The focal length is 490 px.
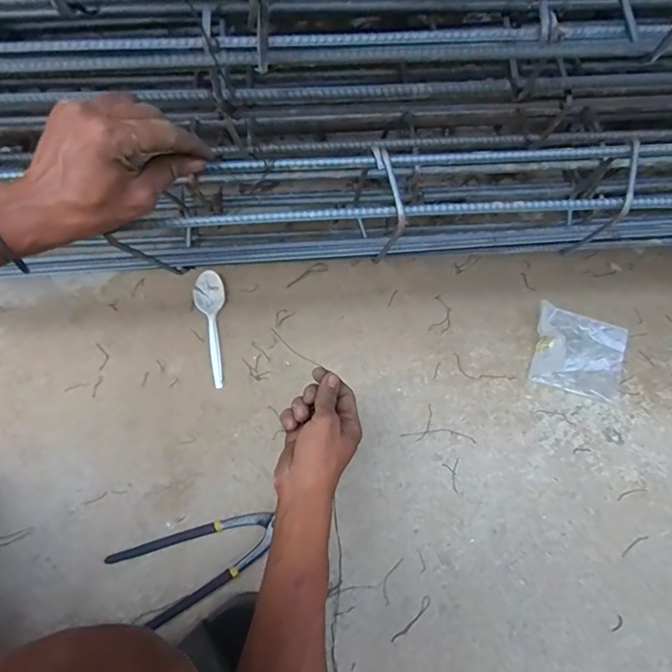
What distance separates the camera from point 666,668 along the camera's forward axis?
0.50 meters

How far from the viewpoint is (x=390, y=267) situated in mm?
670

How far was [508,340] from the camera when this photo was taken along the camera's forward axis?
63.4cm

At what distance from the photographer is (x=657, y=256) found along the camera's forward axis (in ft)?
2.23

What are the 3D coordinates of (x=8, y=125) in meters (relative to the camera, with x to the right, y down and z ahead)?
(-0.328, -0.211, 0.485)

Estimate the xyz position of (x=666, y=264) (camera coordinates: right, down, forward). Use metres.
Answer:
(0.460, -0.100, 0.676)

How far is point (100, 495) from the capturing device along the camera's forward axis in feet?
1.84

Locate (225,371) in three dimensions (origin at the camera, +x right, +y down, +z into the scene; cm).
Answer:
(-14.0, 4.5, 61.4)

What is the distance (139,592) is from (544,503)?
1.522 ft

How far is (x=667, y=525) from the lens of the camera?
555 mm

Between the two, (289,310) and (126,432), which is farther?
(289,310)

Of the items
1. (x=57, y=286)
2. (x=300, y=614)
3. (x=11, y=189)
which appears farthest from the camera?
(x=57, y=286)

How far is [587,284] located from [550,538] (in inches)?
13.25

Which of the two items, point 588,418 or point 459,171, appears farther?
point 588,418

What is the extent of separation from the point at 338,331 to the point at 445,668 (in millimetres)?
391

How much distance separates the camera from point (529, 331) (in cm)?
63.9

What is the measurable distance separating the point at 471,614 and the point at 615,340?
0.38 metres

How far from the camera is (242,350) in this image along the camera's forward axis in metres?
0.62

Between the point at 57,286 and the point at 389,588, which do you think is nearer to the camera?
the point at 389,588

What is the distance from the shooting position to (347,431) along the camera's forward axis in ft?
1.55

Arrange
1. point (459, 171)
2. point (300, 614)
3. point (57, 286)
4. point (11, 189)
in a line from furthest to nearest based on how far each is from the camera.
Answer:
point (57, 286)
point (459, 171)
point (300, 614)
point (11, 189)

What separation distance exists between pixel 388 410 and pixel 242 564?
9.45 inches

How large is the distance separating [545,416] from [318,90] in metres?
0.45
